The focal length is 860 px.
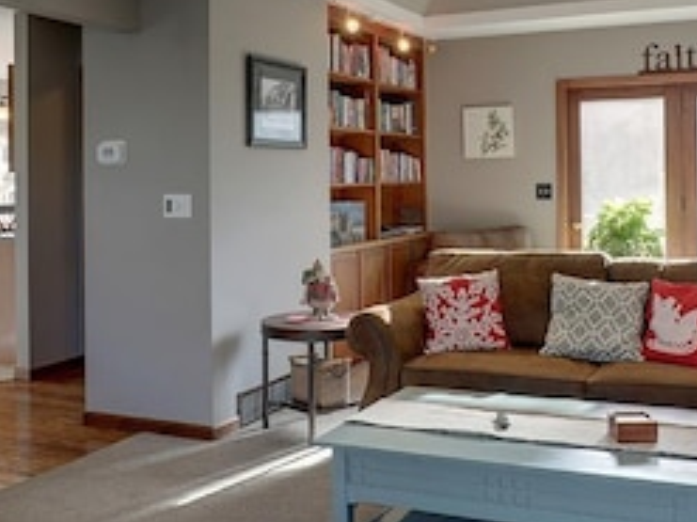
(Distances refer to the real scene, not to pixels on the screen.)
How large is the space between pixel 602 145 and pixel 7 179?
7.51 metres

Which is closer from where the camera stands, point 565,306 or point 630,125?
point 565,306

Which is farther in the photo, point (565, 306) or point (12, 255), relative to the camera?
point (12, 255)

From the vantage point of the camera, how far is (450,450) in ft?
9.26

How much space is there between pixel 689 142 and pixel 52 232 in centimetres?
457

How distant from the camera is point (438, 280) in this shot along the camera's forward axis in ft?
14.4

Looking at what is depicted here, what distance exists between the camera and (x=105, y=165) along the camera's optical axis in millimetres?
4765

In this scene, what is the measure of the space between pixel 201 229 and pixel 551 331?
1.82 metres

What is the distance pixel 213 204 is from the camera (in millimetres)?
4470

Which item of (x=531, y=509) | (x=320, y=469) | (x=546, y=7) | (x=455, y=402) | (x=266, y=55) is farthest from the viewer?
(x=546, y=7)

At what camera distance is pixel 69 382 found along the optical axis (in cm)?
594

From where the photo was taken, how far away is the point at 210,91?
173 inches

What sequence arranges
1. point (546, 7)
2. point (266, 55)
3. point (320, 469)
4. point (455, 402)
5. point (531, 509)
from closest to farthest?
point (531, 509), point (455, 402), point (320, 469), point (266, 55), point (546, 7)

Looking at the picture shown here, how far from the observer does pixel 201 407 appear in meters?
4.59

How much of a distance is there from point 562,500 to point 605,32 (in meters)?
4.59

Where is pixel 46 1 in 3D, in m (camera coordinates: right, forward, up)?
(-1.39, 4.05, 1.22)

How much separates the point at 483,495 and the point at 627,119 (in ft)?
14.3

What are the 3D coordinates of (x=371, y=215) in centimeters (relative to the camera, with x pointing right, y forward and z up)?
(18, 638, 35)

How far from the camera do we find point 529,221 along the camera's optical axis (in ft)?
22.0

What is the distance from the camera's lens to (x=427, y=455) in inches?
110

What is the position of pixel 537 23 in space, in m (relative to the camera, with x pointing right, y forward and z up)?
(1.41, 6.16, 1.76)

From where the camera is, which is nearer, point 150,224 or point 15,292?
point 150,224

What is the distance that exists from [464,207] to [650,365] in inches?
131
